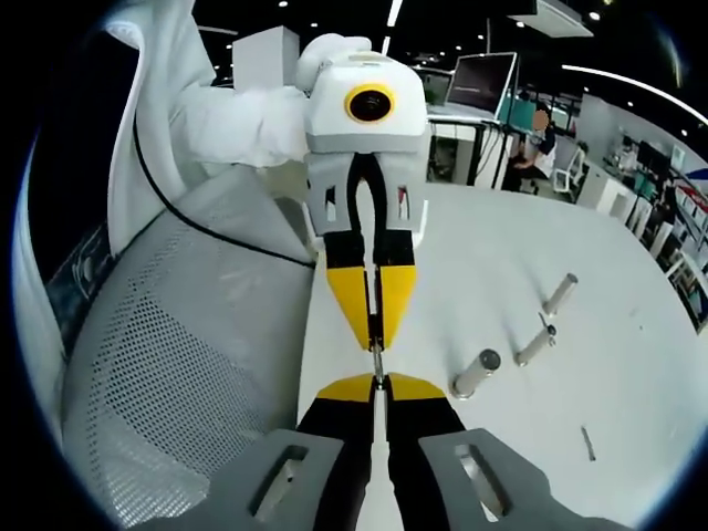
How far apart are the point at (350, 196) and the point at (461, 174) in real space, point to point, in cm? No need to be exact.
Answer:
218cm
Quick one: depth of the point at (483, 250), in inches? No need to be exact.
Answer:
14in
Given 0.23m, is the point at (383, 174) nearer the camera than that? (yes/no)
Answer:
yes
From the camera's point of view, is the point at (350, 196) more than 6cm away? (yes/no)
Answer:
yes
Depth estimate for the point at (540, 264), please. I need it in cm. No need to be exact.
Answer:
32cm
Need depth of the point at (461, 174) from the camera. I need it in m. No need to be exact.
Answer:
1.94m
